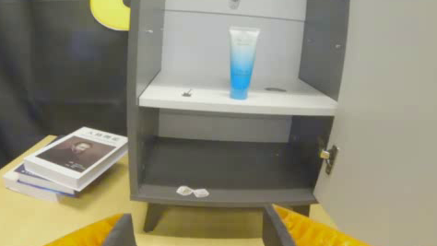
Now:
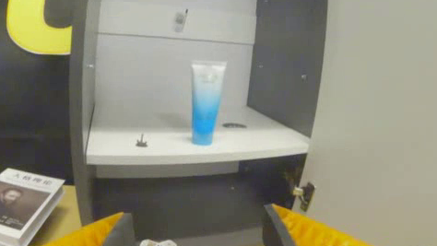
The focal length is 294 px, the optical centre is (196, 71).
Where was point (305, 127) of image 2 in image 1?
[335, 93]
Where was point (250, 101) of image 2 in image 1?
[300, 74]
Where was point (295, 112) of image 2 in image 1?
[330, 80]
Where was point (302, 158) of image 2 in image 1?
[330, 121]
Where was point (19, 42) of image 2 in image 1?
[101, 21]
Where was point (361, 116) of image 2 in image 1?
[372, 78]
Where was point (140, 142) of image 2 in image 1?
[186, 93]
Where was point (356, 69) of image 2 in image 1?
[369, 35]
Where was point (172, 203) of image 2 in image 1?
[218, 159]
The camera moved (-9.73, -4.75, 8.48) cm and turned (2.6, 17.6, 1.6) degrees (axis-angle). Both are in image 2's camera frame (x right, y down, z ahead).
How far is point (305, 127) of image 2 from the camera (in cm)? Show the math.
In image 1: (335, 93)
Lens distortion: too large to triangulate
Depth by eye: about 51.6 cm
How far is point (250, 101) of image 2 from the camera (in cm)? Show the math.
In image 1: (300, 74)
Lens distortion: too large to triangulate
Depth by eye: about 73.5 cm
